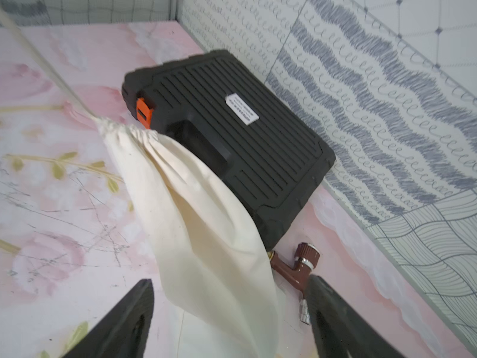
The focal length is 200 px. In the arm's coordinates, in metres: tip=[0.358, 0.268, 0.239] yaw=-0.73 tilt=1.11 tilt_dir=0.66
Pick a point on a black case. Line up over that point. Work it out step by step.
Black case: pixel (269, 158)
Where the gripper would land: (172, 313)
Error right in the picture ≈ 0.123 m
Error up in the picture ≈ 0.215 m
Picture right, in the arm's axes = (cos(yaw), sin(yaw)) = (cos(-0.73), sin(-0.73)) = (0.745, -0.667)
Picture up, in the arm's axes = (-sin(yaw), cos(yaw)) = (0.667, 0.745)
Move = error right · picture right + error up · picture up = 0.123 · (0.745, -0.667) + 0.215 · (0.667, 0.745) = (0.235, 0.078) m
Target = tip + move = (0.358, 0.268) + (0.235, 0.078) = (0.593, 0.346) m
Length of the move = √(0.235² + 0.078²) = 0.248 m
Lined up already (within 0.02 m)? 0.248 ≥ 0.02, so no
